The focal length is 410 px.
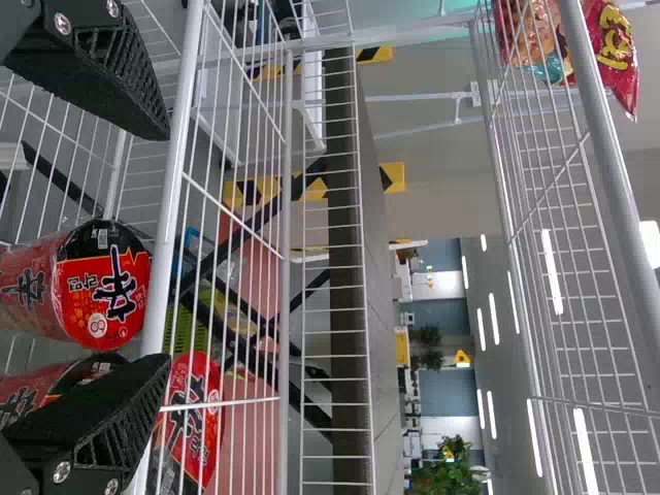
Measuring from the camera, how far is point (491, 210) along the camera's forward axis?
74.69 inches
